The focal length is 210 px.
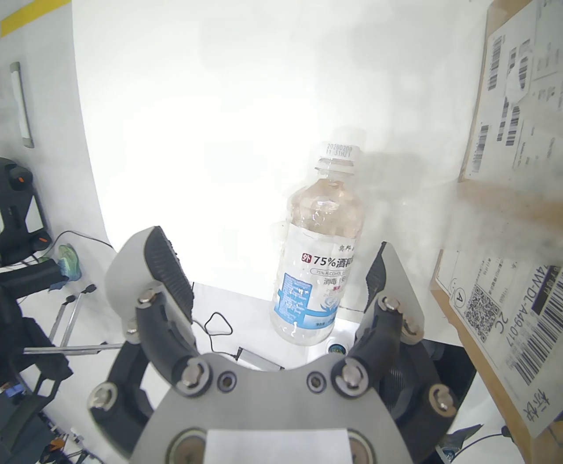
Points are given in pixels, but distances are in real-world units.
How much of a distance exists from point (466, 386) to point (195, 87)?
2.921 ft

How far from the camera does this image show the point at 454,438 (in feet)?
1.90

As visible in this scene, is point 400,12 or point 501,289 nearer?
point 501,289

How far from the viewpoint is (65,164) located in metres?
1.14

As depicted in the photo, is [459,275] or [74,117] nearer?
[459,275]

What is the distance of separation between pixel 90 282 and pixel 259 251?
1806mm

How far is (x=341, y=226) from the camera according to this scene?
0.16m

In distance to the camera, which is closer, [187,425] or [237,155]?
[187,425]

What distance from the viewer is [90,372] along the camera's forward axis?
1.98 metres

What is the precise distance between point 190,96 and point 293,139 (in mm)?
116

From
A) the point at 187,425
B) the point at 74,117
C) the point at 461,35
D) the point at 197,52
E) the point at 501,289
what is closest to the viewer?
the point at 187,425

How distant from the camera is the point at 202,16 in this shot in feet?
0.58

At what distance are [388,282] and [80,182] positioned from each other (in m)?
1.60

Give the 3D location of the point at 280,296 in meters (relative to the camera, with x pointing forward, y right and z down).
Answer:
(0.190, 0.006, 0.057)

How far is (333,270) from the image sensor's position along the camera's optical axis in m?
0.17

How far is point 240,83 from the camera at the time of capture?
190 millimetres

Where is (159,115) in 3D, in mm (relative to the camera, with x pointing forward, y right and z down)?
(224, -127, -130)

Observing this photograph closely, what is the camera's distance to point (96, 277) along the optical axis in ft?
4.60

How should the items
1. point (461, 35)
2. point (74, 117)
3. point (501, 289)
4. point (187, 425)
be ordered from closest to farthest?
point (187, 425)
point (501, 289)
point (461, 35)
point (74, 117)

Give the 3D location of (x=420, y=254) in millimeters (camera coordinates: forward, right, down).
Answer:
(197, 140, 19)

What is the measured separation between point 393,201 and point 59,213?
1881 millimetres

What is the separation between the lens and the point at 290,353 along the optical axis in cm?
110.1

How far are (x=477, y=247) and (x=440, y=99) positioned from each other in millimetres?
115
